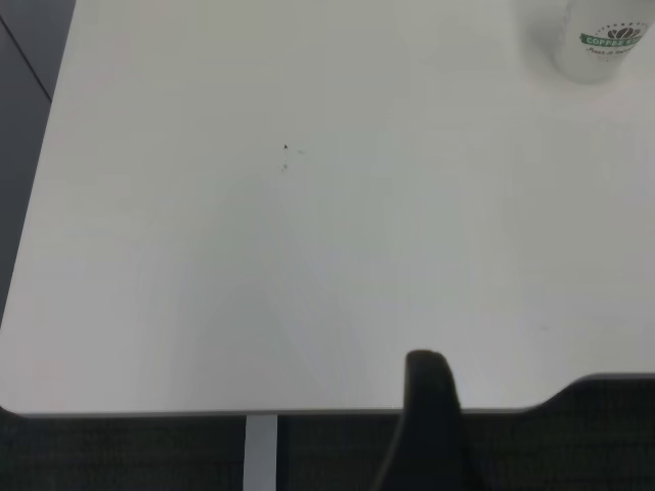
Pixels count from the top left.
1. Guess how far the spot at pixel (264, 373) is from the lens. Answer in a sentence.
Its depth is about 47.3 centimetres.
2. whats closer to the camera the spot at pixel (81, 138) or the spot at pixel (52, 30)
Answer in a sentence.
The spot at pixel (81, 138) is closest.
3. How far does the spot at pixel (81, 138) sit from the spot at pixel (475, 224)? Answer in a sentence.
They're about 35.5 centimetres apart.
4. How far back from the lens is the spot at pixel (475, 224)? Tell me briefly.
Depth: 52.7 centimetres.
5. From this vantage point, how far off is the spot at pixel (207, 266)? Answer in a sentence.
The camera is 51.1 centimetres from the spot at pixel (207, 266).
